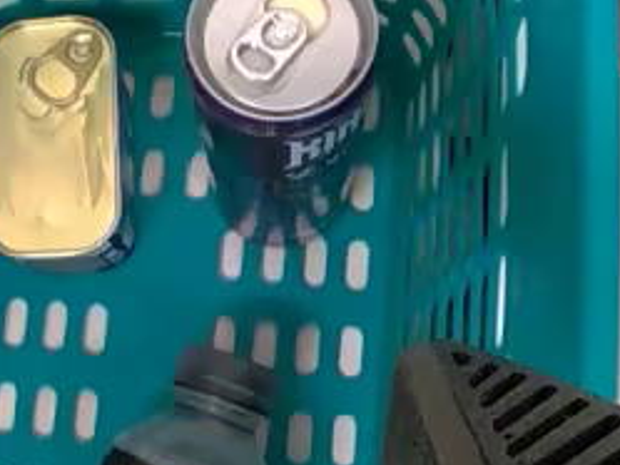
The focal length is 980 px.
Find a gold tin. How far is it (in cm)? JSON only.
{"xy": [56, 210], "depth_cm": 38.3}
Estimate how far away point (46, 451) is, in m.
0.418
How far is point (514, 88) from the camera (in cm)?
26.7
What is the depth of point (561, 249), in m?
0.216
